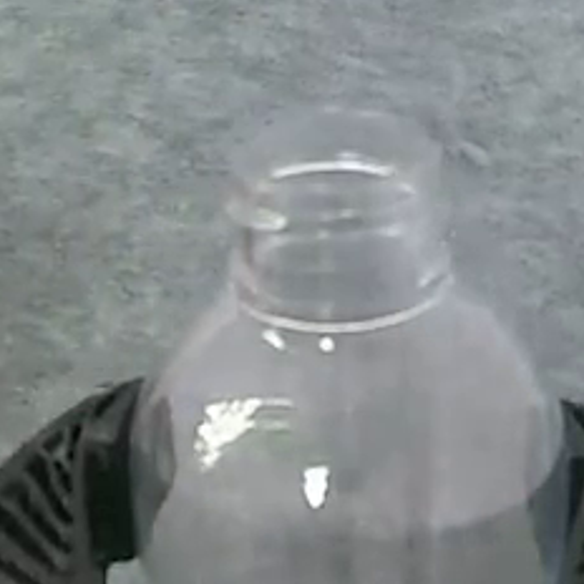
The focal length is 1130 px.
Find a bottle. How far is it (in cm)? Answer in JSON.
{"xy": [381, 532], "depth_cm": 11.6}
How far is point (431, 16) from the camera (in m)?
0.39
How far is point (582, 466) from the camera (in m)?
0.12
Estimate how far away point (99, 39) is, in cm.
35.9
